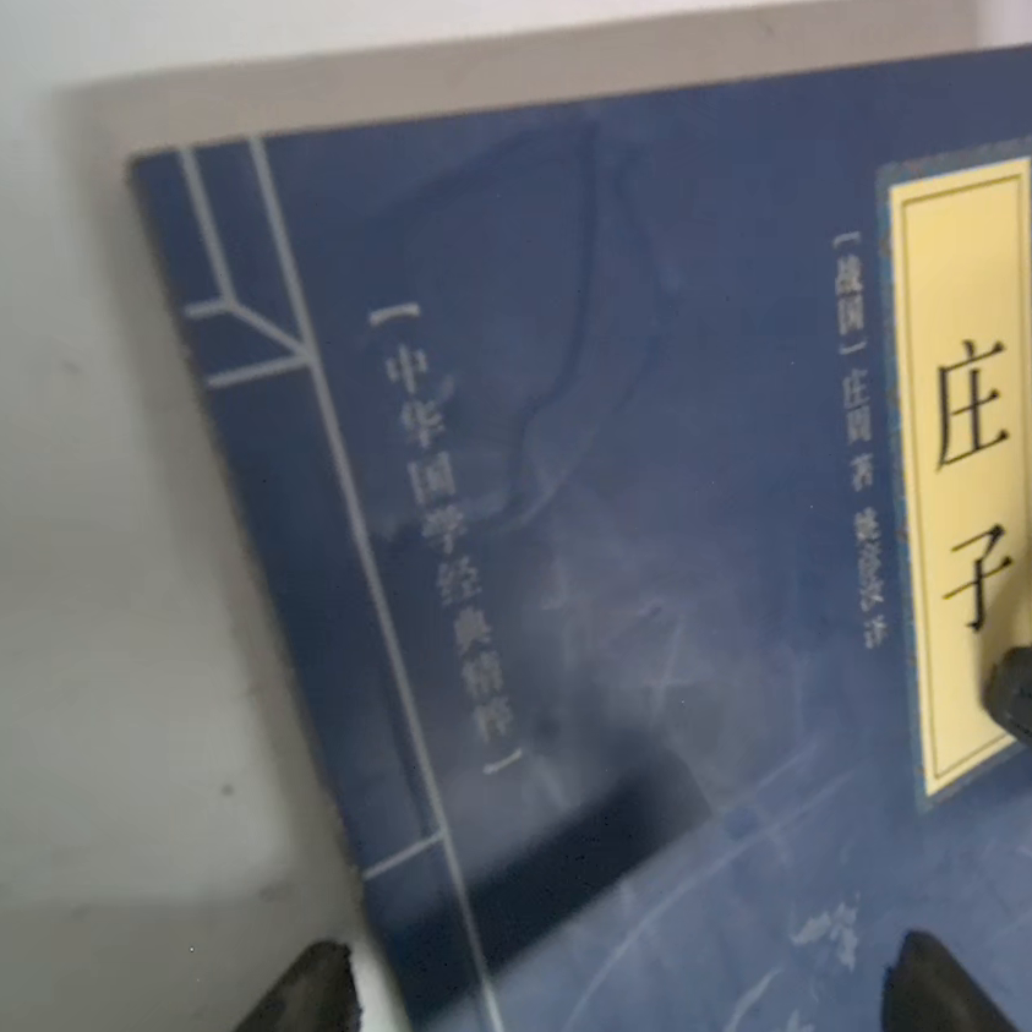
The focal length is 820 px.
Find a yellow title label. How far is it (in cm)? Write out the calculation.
Location: (961, 218)
Endpoints: (959, 170), (981, 761)
Apparent size = sqrt((981 - 959)**2 + (761 - 170)**2) = 591 px
True size ~ 9.5 cm
Distance = focal length * true size / apparent size = 820 * 9.5 / 591 = 13.2 cm
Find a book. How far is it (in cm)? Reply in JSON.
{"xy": [643, 365], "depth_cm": 9.9}
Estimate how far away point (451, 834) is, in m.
0.098
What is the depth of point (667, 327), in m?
0.099
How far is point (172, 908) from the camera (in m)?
0.085
